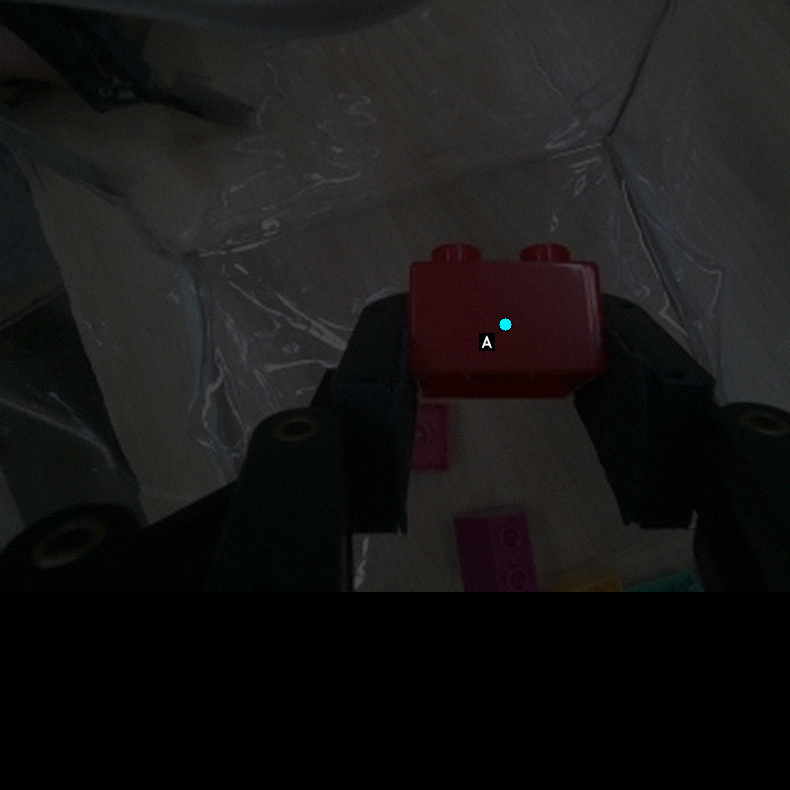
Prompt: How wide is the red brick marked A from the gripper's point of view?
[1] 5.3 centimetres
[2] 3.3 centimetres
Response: 2

